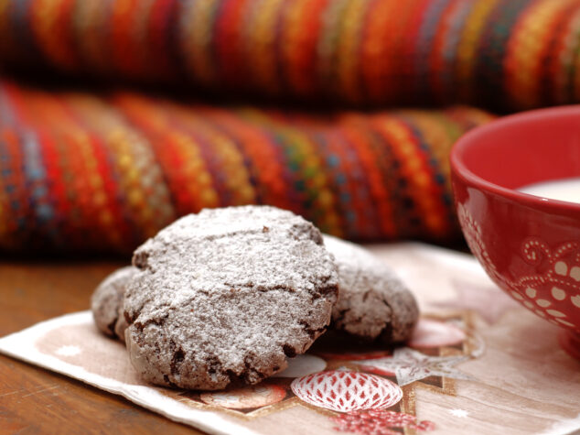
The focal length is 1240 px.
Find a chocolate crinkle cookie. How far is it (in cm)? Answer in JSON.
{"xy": [227, 298], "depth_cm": 35.2}
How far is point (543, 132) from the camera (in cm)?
41.9
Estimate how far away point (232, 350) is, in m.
0.348
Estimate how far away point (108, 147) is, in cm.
47.9
